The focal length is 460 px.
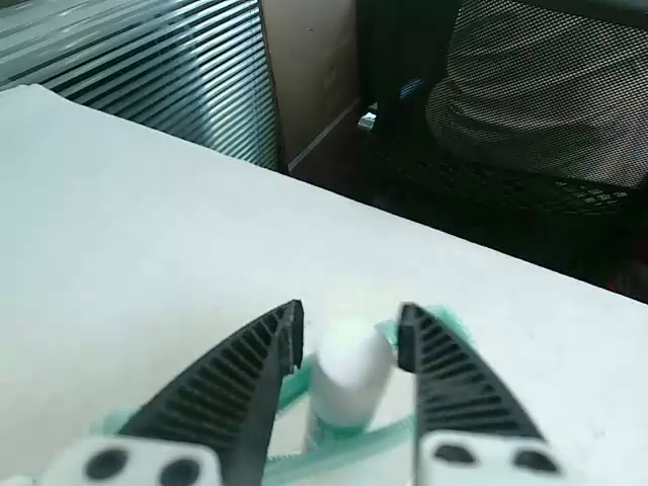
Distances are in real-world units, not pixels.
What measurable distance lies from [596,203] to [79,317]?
693 mm

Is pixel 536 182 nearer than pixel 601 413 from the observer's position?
No

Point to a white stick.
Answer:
[349,379]

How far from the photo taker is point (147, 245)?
1.428 ft

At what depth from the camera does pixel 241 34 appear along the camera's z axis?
3.385ft

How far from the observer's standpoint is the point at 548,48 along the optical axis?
626 millimetres

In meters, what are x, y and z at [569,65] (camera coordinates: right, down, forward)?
(0.321, -0.245, 0.630)

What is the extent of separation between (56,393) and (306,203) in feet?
0.903

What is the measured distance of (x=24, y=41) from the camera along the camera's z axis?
638mm

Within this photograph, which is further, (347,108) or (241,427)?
(347,108)

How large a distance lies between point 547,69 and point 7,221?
0.685 meters

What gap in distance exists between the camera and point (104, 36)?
0.746 meters

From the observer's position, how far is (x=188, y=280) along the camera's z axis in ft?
1.343

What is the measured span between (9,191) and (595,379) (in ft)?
1.912

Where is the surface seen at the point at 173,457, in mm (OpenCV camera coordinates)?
(-26, 35, 74)

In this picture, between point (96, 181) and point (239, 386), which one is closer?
point (239, 386)

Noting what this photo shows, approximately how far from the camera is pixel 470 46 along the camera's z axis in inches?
26.70

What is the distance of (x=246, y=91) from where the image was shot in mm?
1107
